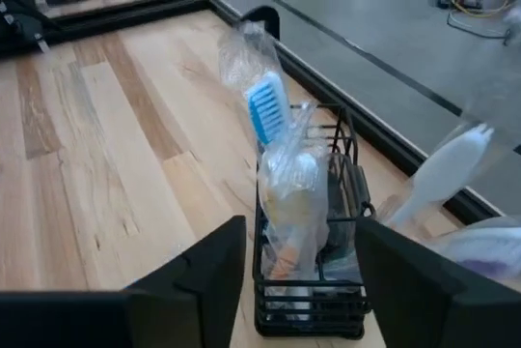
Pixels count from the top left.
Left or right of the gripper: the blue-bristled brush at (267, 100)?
left
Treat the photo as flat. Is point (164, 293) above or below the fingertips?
below
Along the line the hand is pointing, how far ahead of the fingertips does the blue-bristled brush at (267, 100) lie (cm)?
3.6 cm
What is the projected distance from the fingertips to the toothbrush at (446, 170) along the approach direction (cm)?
0.6 cm
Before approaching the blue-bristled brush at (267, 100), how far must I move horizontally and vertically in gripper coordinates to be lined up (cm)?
1.2 cm to the left, 3.9 cm up
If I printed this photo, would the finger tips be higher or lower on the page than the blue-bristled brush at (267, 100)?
lower
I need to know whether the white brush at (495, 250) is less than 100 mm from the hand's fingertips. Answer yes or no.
yes
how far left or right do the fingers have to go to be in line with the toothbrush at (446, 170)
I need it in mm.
50 mm to the right
